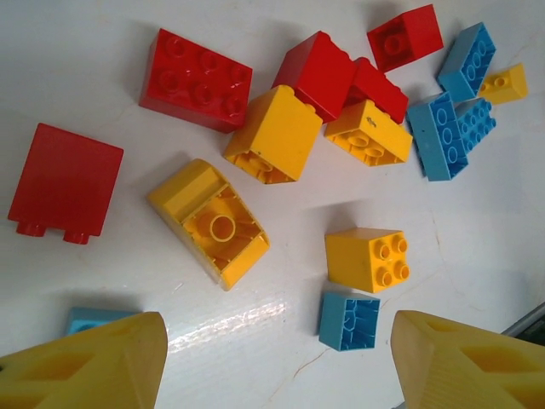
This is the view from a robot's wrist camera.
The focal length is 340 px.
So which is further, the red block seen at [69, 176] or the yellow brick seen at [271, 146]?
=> yellow brick
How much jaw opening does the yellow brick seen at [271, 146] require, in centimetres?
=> 3.7
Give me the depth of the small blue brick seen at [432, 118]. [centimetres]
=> 25.0
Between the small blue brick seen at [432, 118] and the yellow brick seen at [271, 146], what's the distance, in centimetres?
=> 15.2
